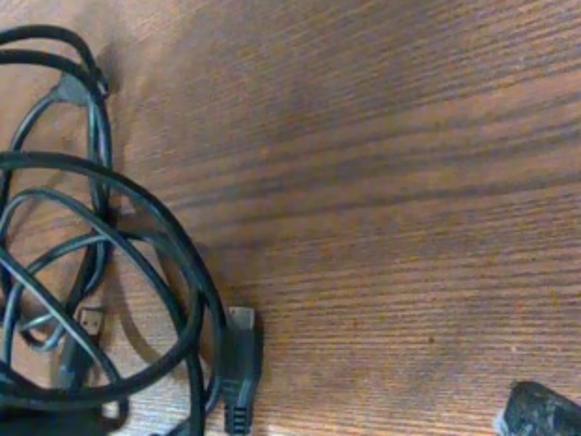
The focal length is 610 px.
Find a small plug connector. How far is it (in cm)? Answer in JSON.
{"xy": [240, 373], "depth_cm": 21.7}
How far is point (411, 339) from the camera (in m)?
0.18
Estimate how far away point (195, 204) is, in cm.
25.3
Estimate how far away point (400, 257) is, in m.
0.18
